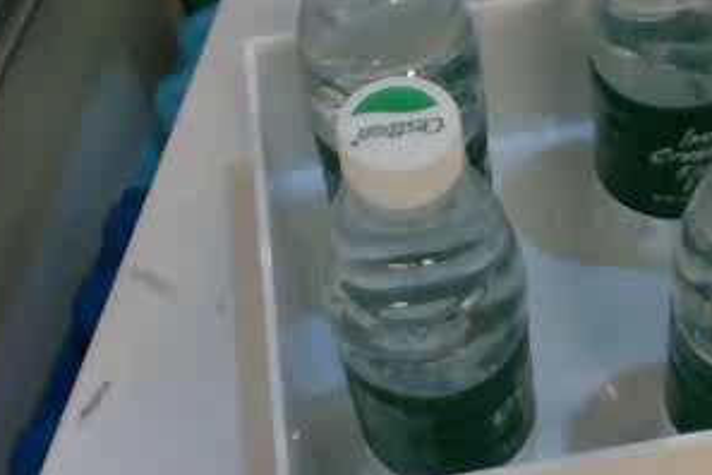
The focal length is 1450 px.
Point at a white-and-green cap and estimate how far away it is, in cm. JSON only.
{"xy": [401, 123], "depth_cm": 36.7}
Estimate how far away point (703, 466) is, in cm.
45.0
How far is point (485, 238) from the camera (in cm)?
39.8
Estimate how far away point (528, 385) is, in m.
0.478
